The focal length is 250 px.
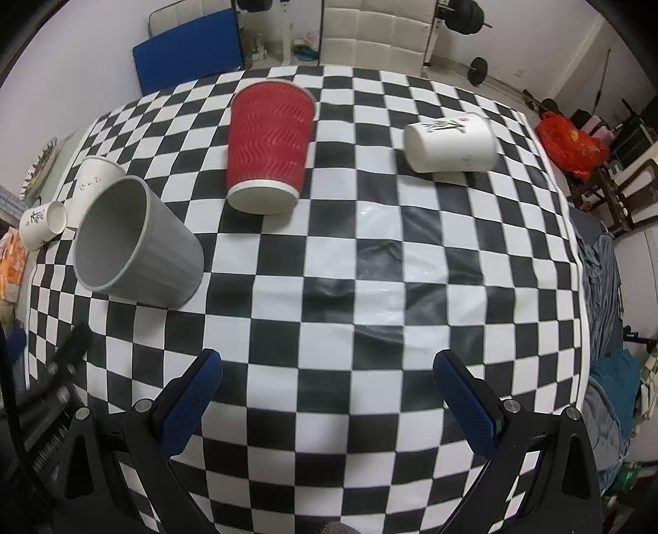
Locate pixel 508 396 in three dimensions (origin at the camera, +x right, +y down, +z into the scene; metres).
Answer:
(0.183, 0.118, 0.188)

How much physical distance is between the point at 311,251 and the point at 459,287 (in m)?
0.139

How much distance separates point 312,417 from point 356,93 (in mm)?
374

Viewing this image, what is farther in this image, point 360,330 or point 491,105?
point 491,105

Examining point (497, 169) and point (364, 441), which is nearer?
point (364, 441)

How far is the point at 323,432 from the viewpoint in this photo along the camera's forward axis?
7.08 inches

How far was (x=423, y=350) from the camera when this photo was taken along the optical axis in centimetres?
19.8

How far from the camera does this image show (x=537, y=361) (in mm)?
196

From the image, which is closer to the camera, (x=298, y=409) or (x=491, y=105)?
(x=298, y=409)

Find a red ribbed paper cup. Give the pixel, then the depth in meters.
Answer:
(269,143), 0.170 meters

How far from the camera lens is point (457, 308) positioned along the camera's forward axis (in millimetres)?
208

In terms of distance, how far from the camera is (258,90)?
0.168 meters

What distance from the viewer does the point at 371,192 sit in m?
0.232

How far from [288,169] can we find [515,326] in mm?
261

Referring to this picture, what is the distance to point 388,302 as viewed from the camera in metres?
0.208

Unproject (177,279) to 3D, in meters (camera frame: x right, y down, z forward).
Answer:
(-0.113, 0.000, 0.169)

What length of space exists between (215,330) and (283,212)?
4.74 inches

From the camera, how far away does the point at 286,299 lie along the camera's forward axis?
20.6cm
